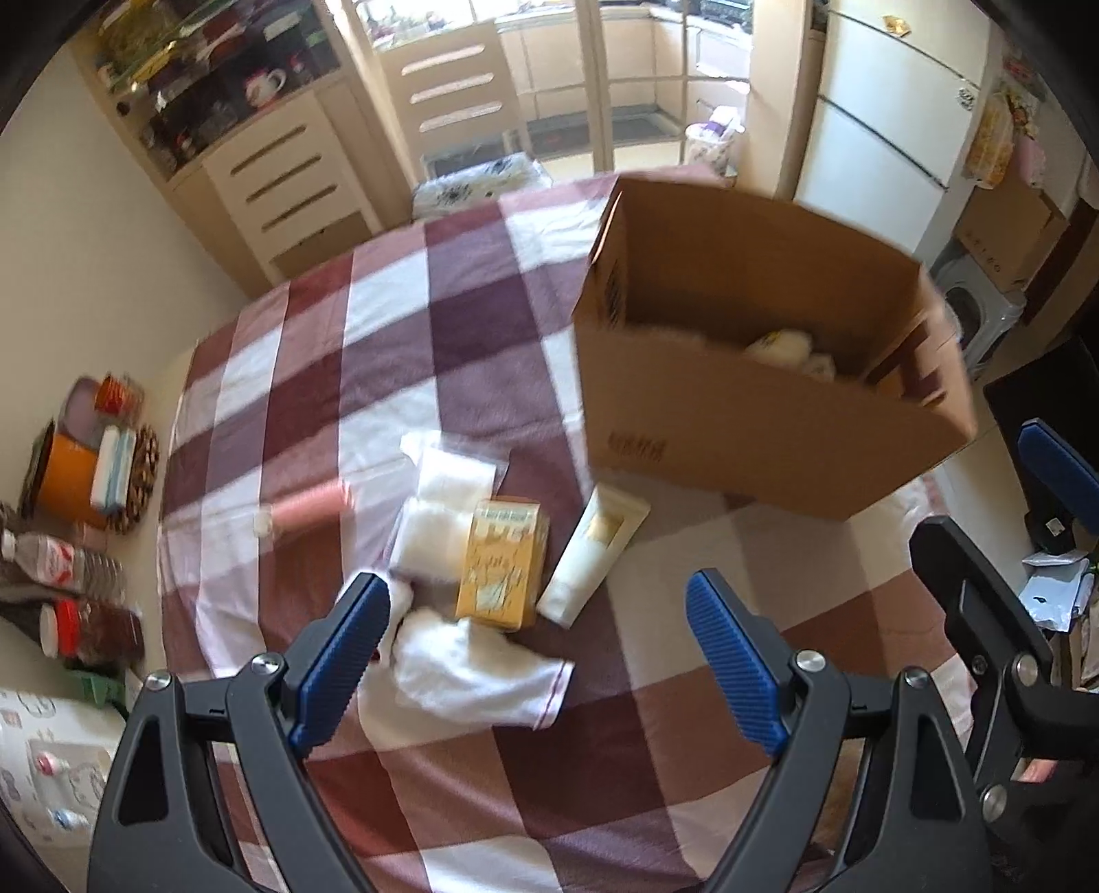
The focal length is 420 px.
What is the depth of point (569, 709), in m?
0.270
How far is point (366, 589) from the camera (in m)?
0.105
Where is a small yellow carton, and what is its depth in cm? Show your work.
Location: (501, 575)
Opposite edges: (493, 624), (516, 499)
Size in the image = sqrt((516 - 493)^2 + (624 - 499)^2) = 127 px
Real size ≈ 8.6 cm
Distance from the camera = focal length * real size / size in the image = 420 * 8.6 / 127 = 28.4 cm
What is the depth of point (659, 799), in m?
0.231
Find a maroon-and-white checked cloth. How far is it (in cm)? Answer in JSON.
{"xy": [444, 321], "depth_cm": 42.0}
